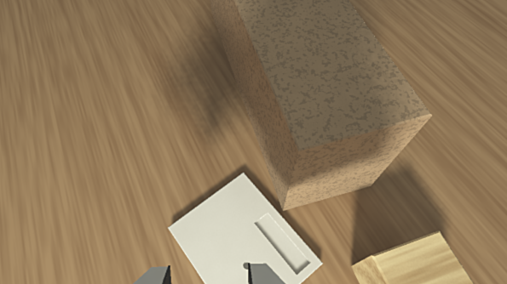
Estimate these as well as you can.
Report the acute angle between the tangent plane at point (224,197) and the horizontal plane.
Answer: 0 deg
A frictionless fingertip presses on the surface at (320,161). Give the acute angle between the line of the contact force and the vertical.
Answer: 90 deg
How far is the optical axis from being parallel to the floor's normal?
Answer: 30 deg
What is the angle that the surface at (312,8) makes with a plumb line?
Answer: 90 deg
